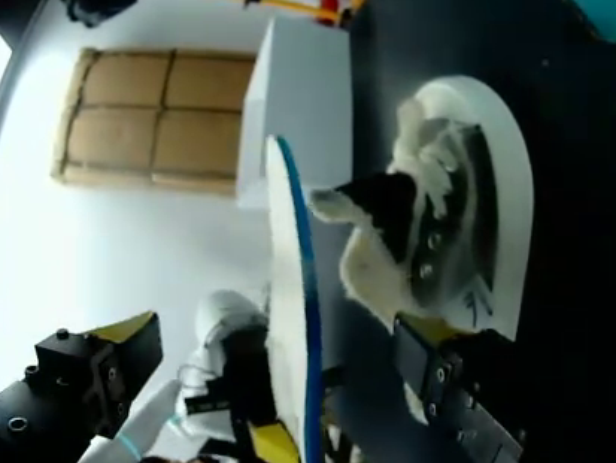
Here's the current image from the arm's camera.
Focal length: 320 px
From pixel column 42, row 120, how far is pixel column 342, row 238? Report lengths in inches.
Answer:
They're about 75.1 inches apart.
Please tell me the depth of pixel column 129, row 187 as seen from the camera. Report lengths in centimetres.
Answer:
138.4 centimetres, roughly.
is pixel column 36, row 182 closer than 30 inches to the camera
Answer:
No.
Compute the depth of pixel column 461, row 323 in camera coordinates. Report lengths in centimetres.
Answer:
About 16.7 centimetres from the camera.
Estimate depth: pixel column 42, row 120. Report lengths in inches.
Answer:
50.8 inches, roughly.
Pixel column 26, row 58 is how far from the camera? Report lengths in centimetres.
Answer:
123.4 centimetres or so.
